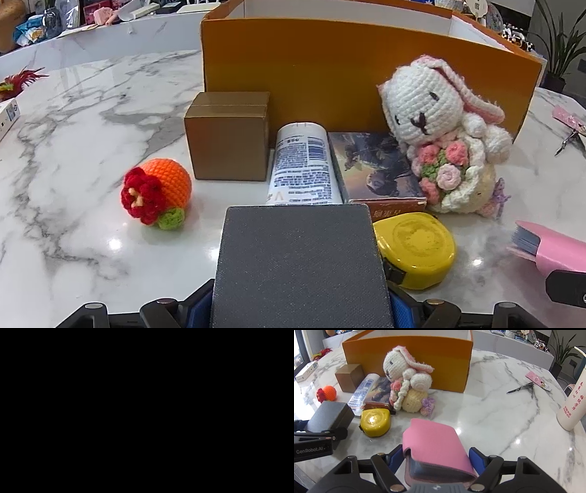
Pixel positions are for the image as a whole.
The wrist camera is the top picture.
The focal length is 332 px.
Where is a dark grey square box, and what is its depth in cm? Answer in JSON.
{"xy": [300, 270], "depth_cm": 12.7}
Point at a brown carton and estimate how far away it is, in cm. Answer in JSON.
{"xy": [227, 142], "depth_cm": 22.9}
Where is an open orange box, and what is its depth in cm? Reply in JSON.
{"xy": [345, 59], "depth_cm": 22.9}
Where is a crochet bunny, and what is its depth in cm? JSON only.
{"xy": [443, 134], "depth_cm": 20.7}
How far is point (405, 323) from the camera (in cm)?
10.7
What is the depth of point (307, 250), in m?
0.135
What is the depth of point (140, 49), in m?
1.329
